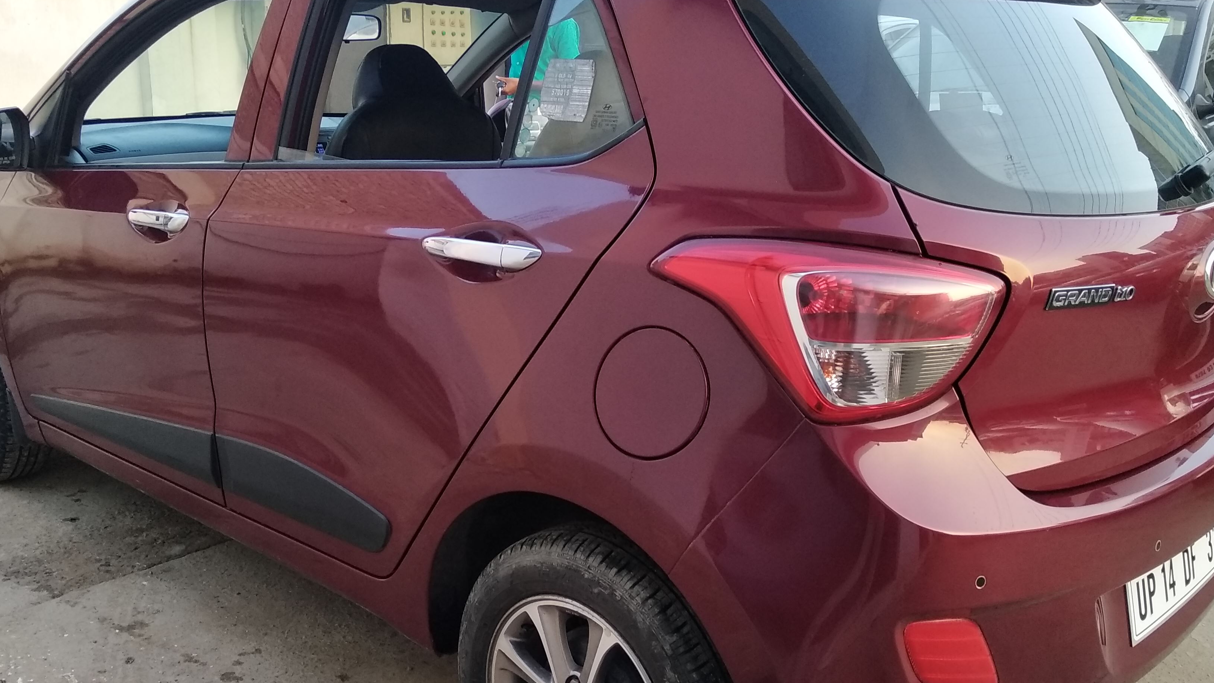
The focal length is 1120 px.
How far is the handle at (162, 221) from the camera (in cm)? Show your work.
Edges: (127, 219), (189, 219)
True span ≈ 13.1 cm
Span in the image = 189 − 127 = 62 px
Distance from the camera = focal length × true span ÷ span in the image = 1120 × 13.1 ÷ 62 = 236.6 cm
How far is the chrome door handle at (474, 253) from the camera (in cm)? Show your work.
Edges: (423, 247), (540, 257)
True span ≈ 17.6 cm
Span in the image = √((540 − 423)² + (257 − 247)²) = 117 px
Distance from the camera = focal length × true span ÷ span in the image = 1120 × 17.6 ÷ 117 = 168.5 cm
